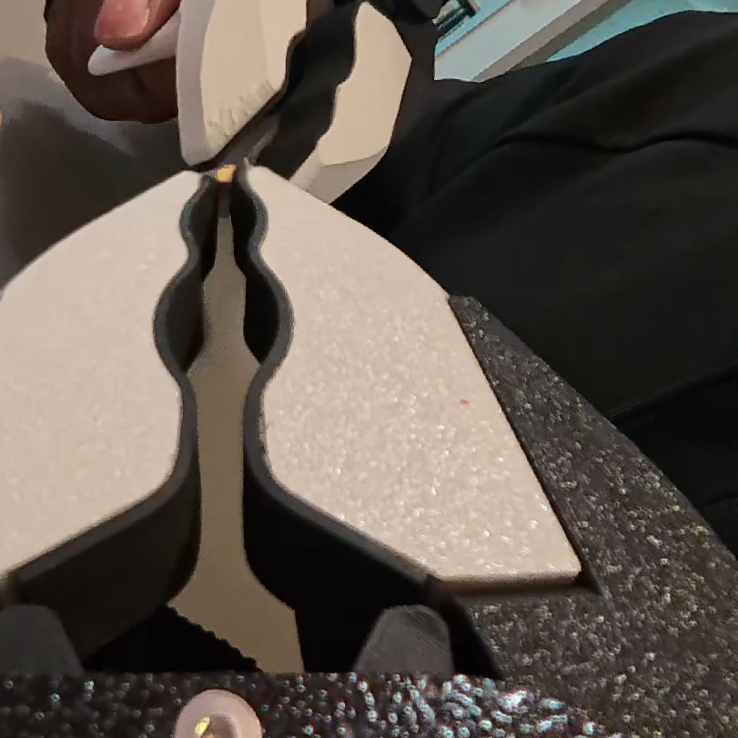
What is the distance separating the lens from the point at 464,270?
319 millimetres

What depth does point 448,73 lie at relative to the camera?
2.27 metres

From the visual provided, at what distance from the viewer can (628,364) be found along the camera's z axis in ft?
0.92

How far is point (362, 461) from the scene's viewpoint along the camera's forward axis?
0.08m

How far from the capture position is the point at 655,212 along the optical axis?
0.31 meters

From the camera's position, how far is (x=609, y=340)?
0.938 feet

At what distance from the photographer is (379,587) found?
0.229 ft

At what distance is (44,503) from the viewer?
67 mm

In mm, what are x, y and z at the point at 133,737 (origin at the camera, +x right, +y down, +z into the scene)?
(-16, 24, 52)

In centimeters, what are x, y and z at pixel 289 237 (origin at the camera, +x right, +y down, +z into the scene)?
(-1.2, -1.9, 10.4)

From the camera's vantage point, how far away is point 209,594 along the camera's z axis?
230 mm
